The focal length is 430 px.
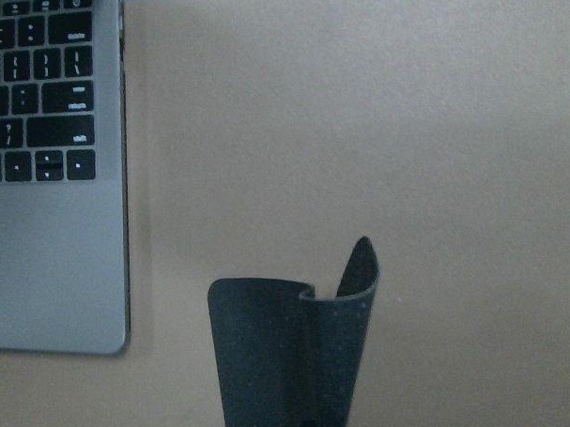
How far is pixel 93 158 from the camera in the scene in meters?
0.23

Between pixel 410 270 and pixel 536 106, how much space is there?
98mm

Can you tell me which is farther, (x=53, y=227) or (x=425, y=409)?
(x=53, y=227)

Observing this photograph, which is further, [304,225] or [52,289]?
[52,289]

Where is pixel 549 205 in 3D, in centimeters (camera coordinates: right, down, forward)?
(12.6, -0.4, 20.7)

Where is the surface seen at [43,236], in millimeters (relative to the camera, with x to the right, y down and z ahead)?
(-136, 13, 243)

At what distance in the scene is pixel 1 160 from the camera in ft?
0.80

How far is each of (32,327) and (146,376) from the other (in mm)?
73

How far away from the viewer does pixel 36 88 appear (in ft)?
0.79

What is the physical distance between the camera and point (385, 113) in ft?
0.71

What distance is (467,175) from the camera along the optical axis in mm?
212

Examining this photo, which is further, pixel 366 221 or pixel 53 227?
pixel 53 227

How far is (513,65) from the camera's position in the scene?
0.682 ft

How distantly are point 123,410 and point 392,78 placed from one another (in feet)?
0.76

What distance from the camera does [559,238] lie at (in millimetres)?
207

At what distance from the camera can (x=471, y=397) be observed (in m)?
0.21

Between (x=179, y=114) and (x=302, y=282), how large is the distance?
111 mm

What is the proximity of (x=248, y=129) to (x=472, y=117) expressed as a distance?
0.11 metres

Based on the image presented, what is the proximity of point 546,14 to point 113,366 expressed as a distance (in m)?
0.29

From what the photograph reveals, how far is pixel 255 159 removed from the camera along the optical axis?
0.23 meters

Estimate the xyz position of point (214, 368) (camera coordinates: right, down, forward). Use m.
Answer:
(-0.038, 0.084, 0.235)
